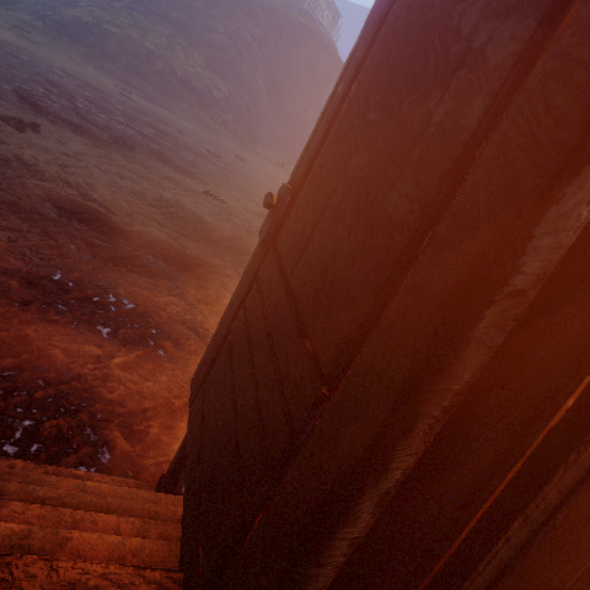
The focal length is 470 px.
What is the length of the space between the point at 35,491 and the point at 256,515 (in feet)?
4.85

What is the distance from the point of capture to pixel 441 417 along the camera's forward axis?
2.67 feet

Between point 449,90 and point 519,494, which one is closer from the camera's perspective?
point 519,494

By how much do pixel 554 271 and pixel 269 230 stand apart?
1.50 m

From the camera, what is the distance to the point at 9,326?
12.9 feet

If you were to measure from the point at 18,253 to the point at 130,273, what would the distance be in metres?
1.09

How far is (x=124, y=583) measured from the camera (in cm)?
148

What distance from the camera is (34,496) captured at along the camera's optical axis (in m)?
2.19

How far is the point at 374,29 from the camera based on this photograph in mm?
1840

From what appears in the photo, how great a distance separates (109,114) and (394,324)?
47.9 ft

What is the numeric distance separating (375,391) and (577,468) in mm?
375

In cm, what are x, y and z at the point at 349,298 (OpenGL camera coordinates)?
(14, -1, -117)

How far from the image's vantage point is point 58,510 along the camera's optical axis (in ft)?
6.54

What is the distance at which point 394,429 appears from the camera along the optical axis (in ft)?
2.65

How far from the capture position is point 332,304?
1.26 metres

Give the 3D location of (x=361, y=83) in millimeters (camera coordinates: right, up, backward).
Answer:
(256, 787, -1741)

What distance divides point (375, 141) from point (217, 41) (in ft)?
104

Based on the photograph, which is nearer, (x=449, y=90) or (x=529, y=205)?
(x=529, y=205)

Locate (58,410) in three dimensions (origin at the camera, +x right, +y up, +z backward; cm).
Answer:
(-158, -79, -337)

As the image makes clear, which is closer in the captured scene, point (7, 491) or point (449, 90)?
point (449, 90)

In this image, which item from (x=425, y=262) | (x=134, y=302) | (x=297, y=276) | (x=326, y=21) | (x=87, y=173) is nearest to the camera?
(x=425, y=262)

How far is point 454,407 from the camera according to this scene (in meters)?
0.81

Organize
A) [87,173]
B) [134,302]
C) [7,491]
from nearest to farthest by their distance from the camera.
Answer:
[7,491]
[134,302]
[87,173]
